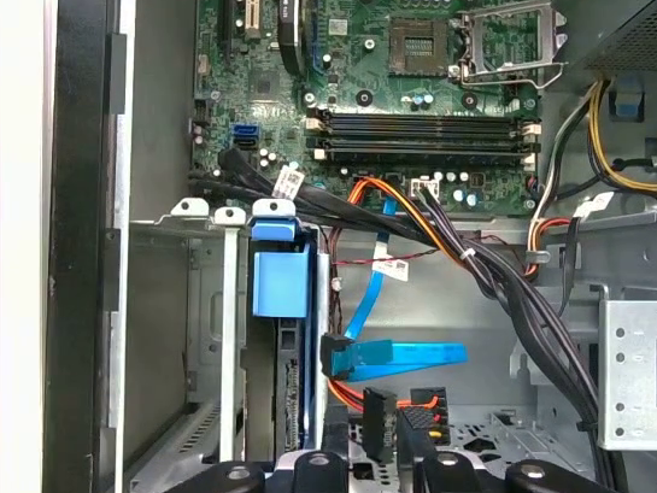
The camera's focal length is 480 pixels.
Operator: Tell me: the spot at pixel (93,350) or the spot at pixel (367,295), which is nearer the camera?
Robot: the spot at pixel (93,350)
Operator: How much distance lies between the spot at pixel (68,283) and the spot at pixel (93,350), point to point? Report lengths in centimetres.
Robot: ~2.6 cm
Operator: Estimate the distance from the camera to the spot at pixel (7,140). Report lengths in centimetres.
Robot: ~36.1 cm
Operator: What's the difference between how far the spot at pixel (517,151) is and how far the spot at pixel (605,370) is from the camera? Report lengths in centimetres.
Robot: ~13.2 cm
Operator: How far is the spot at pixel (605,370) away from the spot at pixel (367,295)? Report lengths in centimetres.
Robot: ~13.1 cm
